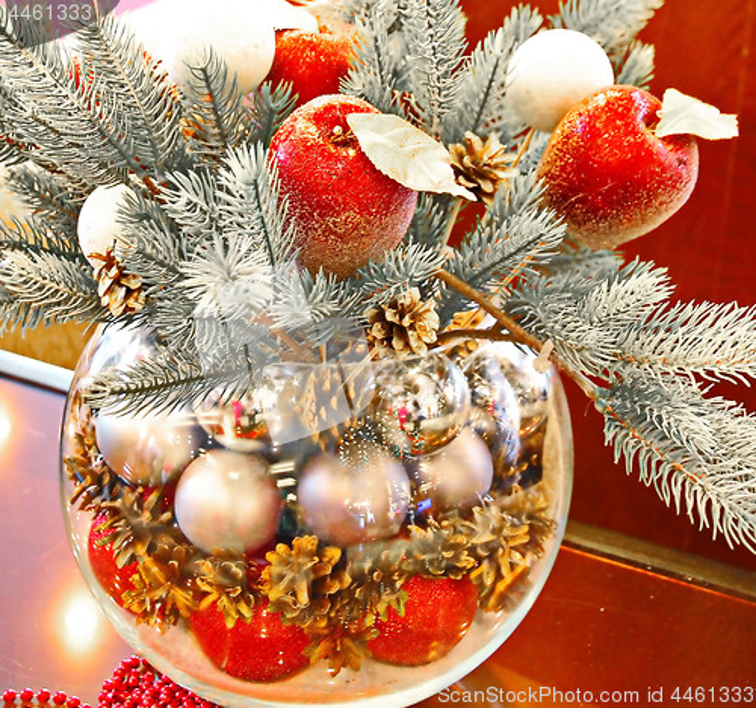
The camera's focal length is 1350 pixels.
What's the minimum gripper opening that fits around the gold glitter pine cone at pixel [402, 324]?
0.035m
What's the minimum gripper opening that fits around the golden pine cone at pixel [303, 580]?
0.039m
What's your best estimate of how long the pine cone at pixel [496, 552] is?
0.057m
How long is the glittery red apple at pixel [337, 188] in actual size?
0.080m
